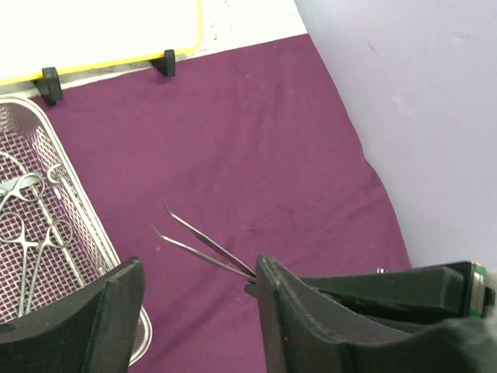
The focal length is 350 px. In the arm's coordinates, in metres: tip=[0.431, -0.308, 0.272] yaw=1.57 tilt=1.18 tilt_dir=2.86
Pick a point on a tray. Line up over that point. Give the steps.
Tray: at (7, 127)
Where the gripper would land: (69, 283)
Offset right in the image ≈ -0.071 m
Offset up in the image ≈ 0.141 m
Image right, in the arm's axes = (cos(yaw), sin(yaw)) = (cos(1.57), sin(1.57)) = (0.001, 1.000)
Image up, in the arm's axes = (-sin(yaw), cos(yaw)) = (-1.000, 0.001)
Move = offset right · image right + offset up · image up = -0.071 · (0.001, 1.000) + 0.141 · (-1.000, 0.001) = (-0.141, -0.071) m
Goal = tip + move = (0.431, -0.308) + (-0.141, -0.071) = (0.290, -0.379) m
Distance to move = √((-0.141)² + (-0.071)²) = 0.158 m
Lined up before moving (within 0.02 m)? 0.158 ≥ 0.02, so no
